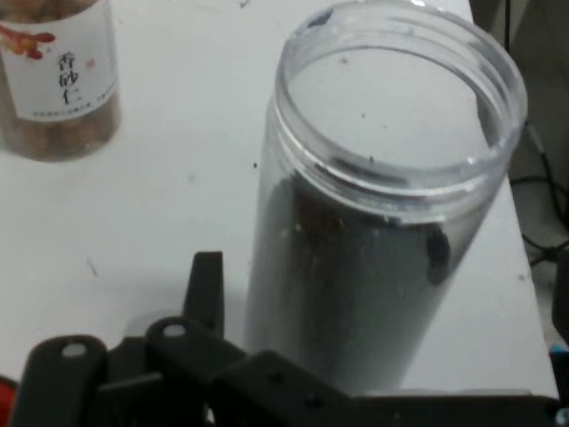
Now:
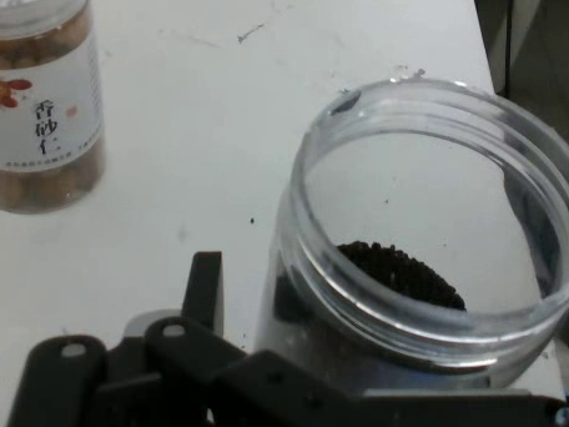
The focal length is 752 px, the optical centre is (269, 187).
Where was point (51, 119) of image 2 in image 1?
[73, 70]
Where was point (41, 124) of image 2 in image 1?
[64, 75]
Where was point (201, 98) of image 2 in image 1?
[207, 58]
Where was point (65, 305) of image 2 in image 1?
[89, 239]
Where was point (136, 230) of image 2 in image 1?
[150, 175]
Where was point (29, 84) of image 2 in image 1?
[53, 37]
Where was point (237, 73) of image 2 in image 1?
[240, 35]
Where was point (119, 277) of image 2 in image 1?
[136, 215]
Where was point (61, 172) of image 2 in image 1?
[82, 122]
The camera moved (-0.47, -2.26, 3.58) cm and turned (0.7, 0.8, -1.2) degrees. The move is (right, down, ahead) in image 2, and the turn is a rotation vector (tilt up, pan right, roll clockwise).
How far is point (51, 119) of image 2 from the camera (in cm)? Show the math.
Same point in image 1: (73, 70)
Lens distortion: small
Without the rotation = (73, 70) rotated by (-0.7, -0.8, 1.2) degrees = (65, 75)
Parallax in y = 75 - 119 = -44 px
Pixels from centre = 75 - 187 = -112 px
Depth = (focal length * move down - pixels from centre * move ahead) / parallax = (752 * (-2.26) - (-112) * 3.58) / (-44) = (-1699.52 - (-400.96)) / (-44) = -1298.56 / (-44) = 29.5 cm
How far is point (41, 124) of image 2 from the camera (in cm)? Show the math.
Same point in image 1: (64, 75)
Lens distortion: small
Without the rotation = (64, 75) rotated by (-0.7, -0.8, 1.2) degrees = (55, 80)
Parallax in y = 80 - 124 = -44 px
Pixels from centre = 80 - 187 = -107 px
Depth = (focal length * move down - pixels from centre * move ahead) / parallax = (752 * (-2.26) - (-107) * 3.58) / (-44) = (-1699.52 - (-383.06)) / (-44) = -1316.46 / (-44) = 29.9 cm
